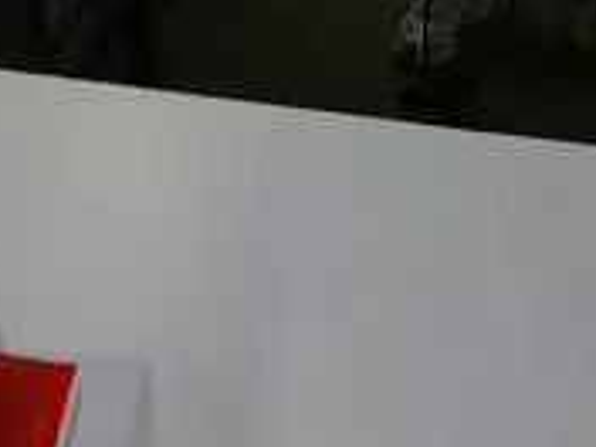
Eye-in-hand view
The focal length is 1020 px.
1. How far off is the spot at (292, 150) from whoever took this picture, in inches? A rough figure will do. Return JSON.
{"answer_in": 19}
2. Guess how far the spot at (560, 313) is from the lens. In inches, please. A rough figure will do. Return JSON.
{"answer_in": 17}
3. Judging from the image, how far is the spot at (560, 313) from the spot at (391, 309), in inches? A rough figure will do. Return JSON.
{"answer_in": 3}
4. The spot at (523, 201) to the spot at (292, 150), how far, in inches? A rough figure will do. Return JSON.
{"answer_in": 4}
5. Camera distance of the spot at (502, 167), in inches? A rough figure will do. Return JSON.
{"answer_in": 19}
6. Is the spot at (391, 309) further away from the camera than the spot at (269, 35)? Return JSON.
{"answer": false}
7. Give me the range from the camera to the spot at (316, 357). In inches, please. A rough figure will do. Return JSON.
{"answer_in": 16}
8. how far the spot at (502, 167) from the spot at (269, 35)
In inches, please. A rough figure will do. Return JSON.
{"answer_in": 53}
